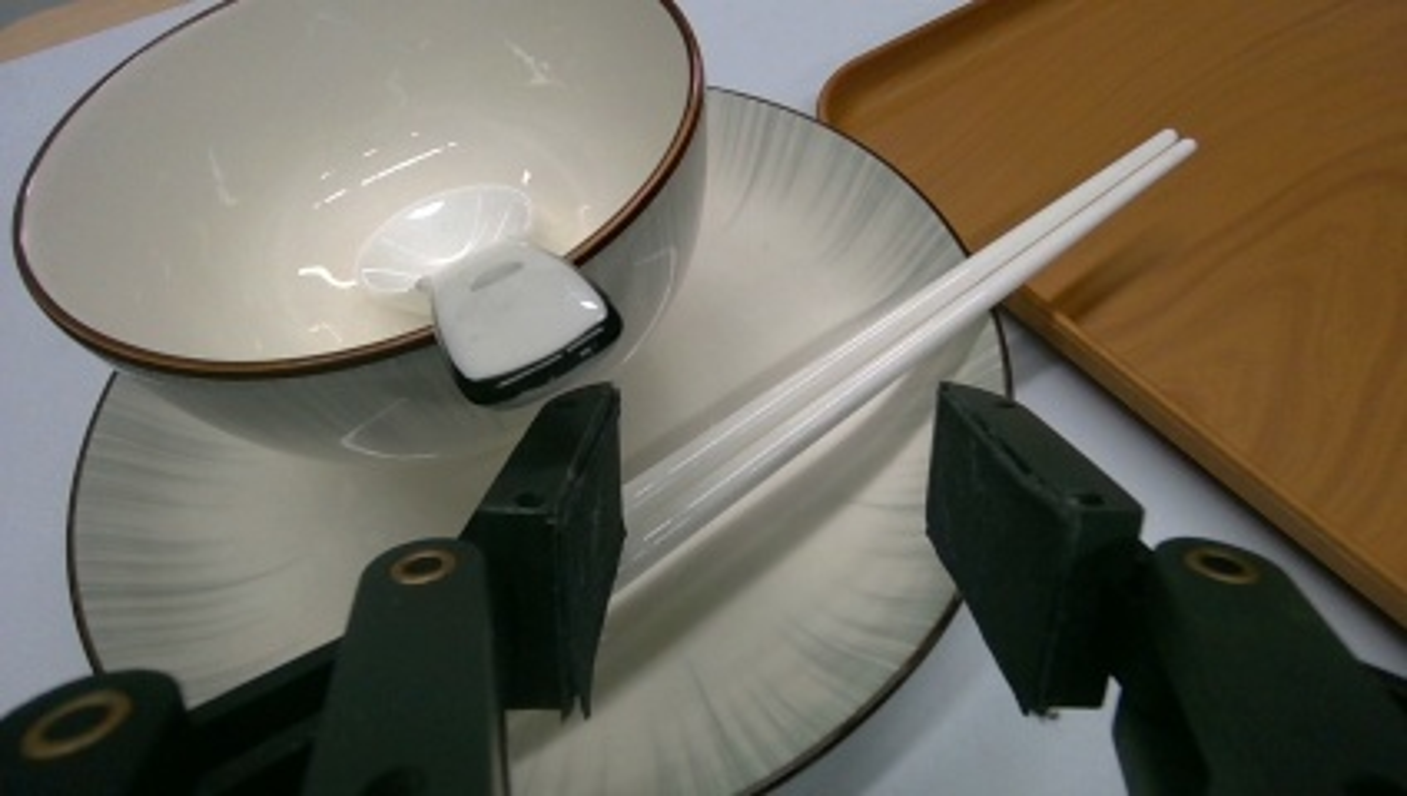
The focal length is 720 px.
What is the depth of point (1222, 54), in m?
0.226
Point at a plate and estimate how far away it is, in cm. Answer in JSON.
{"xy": [774, 628], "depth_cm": 13.2}
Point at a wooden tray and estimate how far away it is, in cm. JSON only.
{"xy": [1222, 306], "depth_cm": 17.2}
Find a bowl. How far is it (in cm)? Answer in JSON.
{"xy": [313, 121], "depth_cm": 15.3}
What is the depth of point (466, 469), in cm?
15.7
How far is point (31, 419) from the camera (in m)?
0.182
